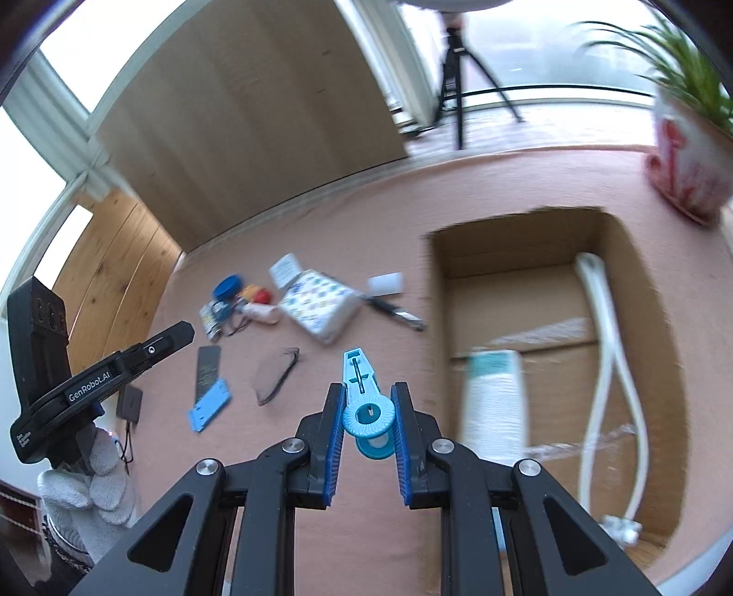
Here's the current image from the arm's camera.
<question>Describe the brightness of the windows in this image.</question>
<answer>Very bright and overexposed</answer>
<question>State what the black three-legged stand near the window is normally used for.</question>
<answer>It is a tripod, normally used to hold a camera or other equipment steady.</answer>
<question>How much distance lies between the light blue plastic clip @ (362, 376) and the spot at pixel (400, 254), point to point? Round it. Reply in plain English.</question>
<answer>Roughly 20 cm in a straight line.</answer>
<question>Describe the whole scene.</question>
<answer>A black gripper holds a light blue plastic item above a table with a pinkish-tan covering. Small items are scattered on the left, and an open cardboard box on the right contains a white hose and a white and teal package. Bright windows, a tripod and a potted plant are in the background, while a gloved hand and another black gripper are at the left.</answer>
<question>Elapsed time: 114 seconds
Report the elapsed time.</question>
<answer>The elapsed time is 114 seconds.</answer>
